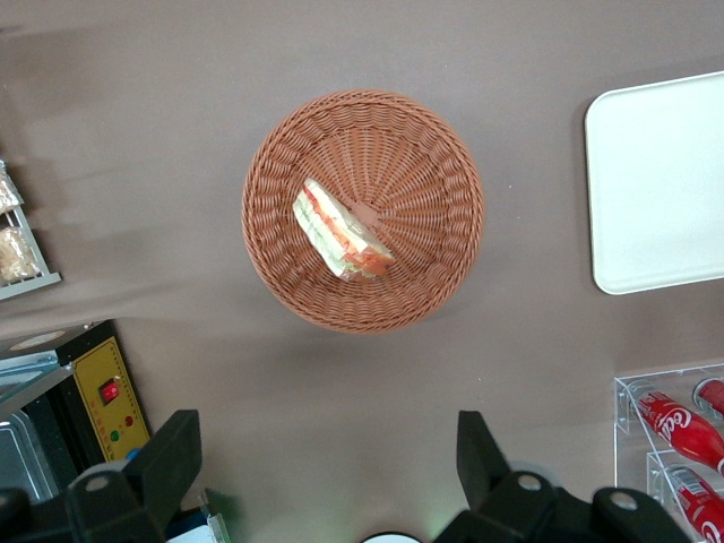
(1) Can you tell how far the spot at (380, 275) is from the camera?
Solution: 0.590m
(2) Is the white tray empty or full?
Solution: Empty
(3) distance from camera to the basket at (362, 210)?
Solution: 0.568m
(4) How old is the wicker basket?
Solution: I can't tell the basket's age from the photo.
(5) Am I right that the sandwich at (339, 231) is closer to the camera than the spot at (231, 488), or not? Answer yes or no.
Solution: Yes
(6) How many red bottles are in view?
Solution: There are three red bottles, some only partly in view.
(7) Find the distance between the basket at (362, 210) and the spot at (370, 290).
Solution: 0.106m
